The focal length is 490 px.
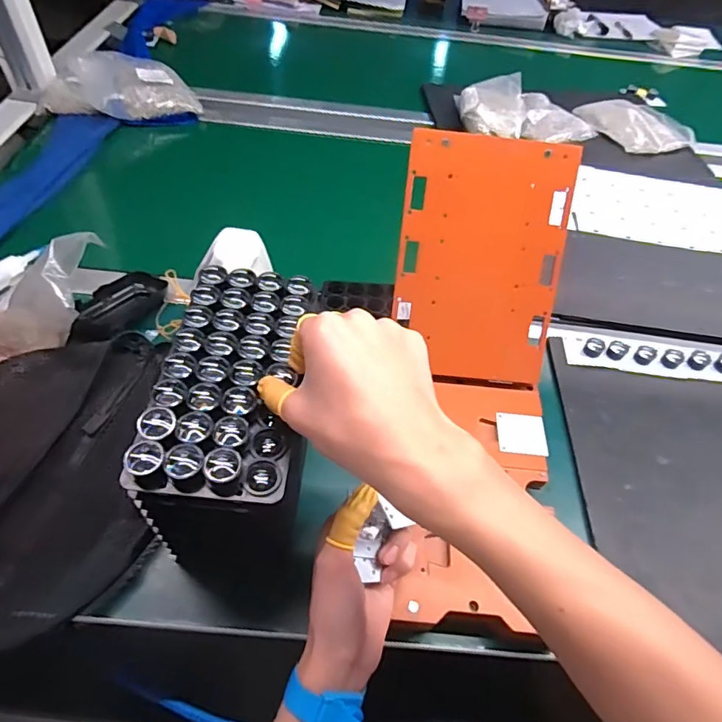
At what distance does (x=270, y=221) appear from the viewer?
902mm

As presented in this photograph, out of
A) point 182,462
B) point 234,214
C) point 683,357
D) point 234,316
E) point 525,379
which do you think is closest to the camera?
point 182,462

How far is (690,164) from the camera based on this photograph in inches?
35.03

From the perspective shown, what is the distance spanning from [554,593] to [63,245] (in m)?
0.497

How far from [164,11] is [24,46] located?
45.3 cm

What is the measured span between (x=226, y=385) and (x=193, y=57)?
1267 mm

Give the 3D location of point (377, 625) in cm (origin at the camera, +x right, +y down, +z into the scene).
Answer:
(1.2, 19.2, 35.4)

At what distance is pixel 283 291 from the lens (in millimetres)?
396

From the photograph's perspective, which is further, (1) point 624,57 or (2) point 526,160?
(1) point 624,57

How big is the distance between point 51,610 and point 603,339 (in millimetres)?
616

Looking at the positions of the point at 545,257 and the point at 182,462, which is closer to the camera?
the point at 182,462

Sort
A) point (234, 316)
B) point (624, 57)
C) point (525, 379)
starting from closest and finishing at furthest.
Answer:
point (234, 316)
point (525, 379)
point (624, 57)

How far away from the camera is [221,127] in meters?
0.875

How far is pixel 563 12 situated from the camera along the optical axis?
48.96 inches

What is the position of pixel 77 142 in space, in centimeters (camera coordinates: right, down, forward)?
(-45.8, -35.3, 78.8)

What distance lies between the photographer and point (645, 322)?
62.8 cm

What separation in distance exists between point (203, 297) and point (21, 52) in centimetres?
79.4

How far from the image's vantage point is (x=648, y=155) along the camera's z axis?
0.888 metres

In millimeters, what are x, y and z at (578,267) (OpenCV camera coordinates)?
(309, -133, 693)

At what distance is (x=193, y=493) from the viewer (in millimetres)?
311

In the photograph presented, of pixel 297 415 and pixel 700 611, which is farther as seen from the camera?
pixel 700 611

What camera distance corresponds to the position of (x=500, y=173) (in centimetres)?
45.8

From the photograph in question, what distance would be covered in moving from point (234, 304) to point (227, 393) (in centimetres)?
8.2
